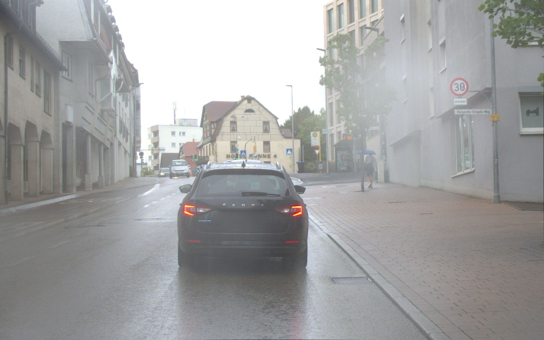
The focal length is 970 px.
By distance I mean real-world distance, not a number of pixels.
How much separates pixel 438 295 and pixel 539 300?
1148 mm

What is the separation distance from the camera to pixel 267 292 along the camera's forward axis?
11.9 metres

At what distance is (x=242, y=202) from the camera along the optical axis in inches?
480

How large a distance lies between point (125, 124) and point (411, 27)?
2631cm

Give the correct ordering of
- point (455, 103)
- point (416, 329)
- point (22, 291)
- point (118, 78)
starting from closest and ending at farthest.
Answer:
point (416, 329), point (22, 291), point (455, 103), point (118, 78)

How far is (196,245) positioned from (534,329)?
504cm

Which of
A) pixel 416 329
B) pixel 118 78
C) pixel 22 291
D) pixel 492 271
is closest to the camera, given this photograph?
pixel 416 329

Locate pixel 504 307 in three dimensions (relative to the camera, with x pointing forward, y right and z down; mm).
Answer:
(9572, 2314, 1381)

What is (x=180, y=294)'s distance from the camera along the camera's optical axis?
11067 millimetres

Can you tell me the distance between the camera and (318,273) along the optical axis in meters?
12.4

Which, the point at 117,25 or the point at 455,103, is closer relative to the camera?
the point at 455,103

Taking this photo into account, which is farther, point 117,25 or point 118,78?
point 117,25

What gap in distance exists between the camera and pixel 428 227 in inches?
820

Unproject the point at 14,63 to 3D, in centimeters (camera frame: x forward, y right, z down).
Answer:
(3651, -964, -385)

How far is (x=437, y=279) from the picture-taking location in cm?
1178

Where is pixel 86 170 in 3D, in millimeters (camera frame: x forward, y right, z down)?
(61111, -11562, 269)

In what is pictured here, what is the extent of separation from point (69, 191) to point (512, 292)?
38546 mm

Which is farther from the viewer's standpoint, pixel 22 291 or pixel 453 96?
pixel 453 96

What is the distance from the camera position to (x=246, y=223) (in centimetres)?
1215

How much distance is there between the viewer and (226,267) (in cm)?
1202

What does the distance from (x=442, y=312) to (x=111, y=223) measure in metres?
15.5

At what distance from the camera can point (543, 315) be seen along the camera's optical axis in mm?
9064

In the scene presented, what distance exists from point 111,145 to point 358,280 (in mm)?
46979
